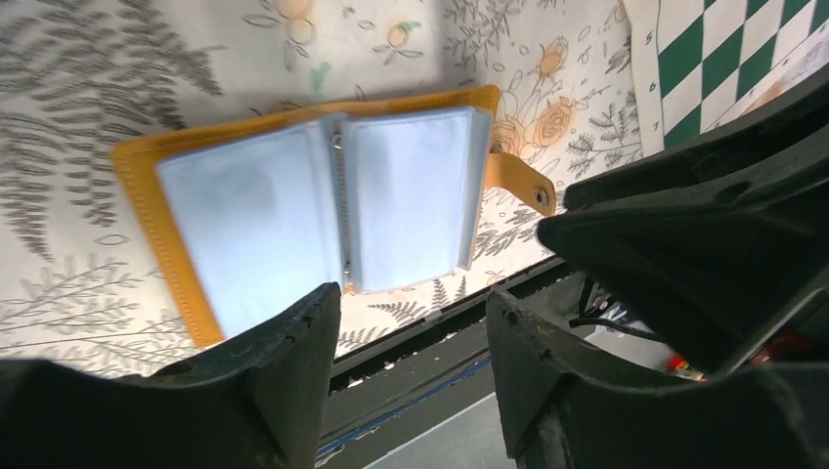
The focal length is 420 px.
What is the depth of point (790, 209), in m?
0.10
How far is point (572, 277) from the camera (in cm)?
35.7
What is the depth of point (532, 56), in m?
0.21
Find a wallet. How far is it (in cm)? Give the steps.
Position in the image: (288, 200)
Edge pixels: (151, 247), (488, 148)
Apparent size = sqrt((488 - 151)**2 + (247 - 148)**2) = 351 px
Actual size ~ 14.9 cm
Distance = focal length * actual size / apparent size = 420 * 14.9 / 351 = 17.8 cm
